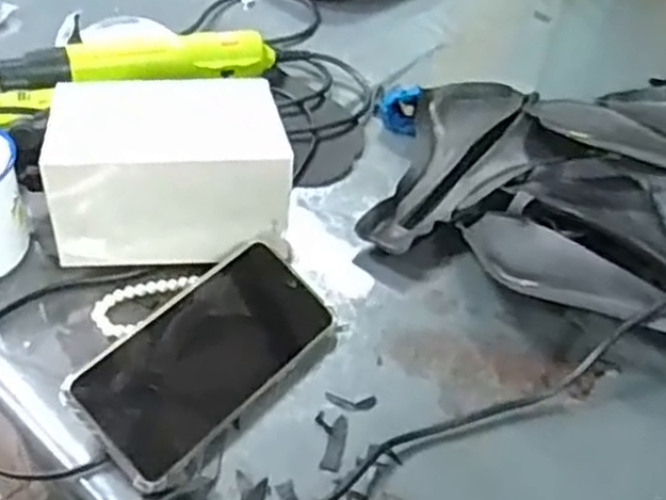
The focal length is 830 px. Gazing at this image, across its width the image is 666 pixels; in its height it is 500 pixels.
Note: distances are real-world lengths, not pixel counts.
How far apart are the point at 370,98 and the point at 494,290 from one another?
0.782ft

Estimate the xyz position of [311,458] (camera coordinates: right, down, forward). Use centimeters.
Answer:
(-1.2, 11.9, 47.3)

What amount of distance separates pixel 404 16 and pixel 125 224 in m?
0.438

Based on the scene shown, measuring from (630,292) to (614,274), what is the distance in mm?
20

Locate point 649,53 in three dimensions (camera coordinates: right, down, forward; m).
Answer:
(0.341, -0.212, 0.951)

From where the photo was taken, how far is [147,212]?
21.59 inches

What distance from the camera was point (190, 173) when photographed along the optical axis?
0.533 metres

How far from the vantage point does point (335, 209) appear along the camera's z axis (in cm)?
63.9

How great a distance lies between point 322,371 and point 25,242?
223 millimetres

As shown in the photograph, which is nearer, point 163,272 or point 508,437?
point 508,437

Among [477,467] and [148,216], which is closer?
[477,467]

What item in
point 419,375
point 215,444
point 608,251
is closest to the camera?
point 215,444

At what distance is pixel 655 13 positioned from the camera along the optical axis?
929mm

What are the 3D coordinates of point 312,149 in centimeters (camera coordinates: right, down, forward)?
(-1.7, -8.0, 67.2)

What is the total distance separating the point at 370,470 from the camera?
46.6cm

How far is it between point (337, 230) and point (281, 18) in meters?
0.308

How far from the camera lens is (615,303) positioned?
0.531 m

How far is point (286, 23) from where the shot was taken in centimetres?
83.1

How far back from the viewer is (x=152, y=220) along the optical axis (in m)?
0.553

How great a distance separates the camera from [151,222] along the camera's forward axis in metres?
0.553

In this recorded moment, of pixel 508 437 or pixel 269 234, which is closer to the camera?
pixel 508 437

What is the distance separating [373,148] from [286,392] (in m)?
0.257

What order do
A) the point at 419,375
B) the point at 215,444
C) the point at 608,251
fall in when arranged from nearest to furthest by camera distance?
the point at 215,444 → the point at 419,375 → the point at 608,251
